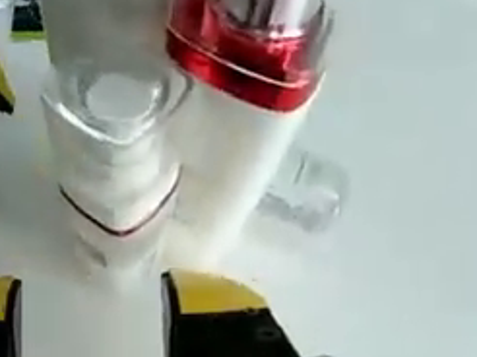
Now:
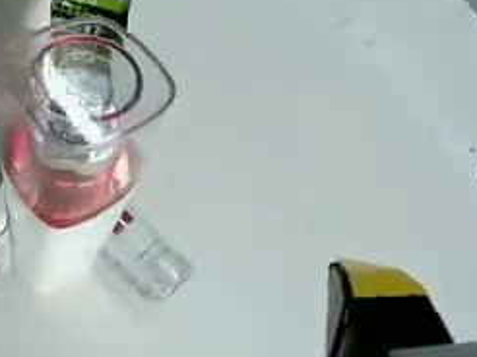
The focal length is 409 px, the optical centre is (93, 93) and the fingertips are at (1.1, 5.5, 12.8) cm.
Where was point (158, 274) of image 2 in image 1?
[319, 197]
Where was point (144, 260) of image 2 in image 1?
[299, 187]
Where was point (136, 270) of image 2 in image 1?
[298, 198]
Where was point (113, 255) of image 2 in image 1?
[272, 190]
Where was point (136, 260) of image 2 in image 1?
[293, 189]
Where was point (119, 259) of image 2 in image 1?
[277, 193]
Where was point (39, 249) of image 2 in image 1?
[218, 195]
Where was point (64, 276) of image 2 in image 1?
[236, 231]
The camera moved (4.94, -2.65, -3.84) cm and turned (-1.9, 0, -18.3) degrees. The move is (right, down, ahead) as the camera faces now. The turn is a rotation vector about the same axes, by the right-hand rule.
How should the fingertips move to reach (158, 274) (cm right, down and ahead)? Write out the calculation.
Same point in image 1: (319, 197)
Lens distortion: too large to triangulate
Depth by eye: about 21.2 cm
Right of the camera: about 3.6 cm
Down from the camera: about 10.2 cm
Offset = (right, down, depth) - fingertips = (3.6, 10.2, 21.2) - (1.1, 5.5, 12.8) = (2.5, 4.7, 8.4) cm
Between the fingers? no
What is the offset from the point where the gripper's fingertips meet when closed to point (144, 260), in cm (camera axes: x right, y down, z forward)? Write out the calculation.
Same point in image 1: (299, 187)
Lens distortion: too large to triangulate
Depth by eye: about 20.8 cm
Right of the camera: about 2.8 cm
Down from the camera: about 9.1 cm
Offset = (right, down, depth) - fingertips = (2.8, 9.1, 20.8) - (1.1, 5.5, 12.8) = (1.7, 3.6, 8.0) cm
Between the fingers? no
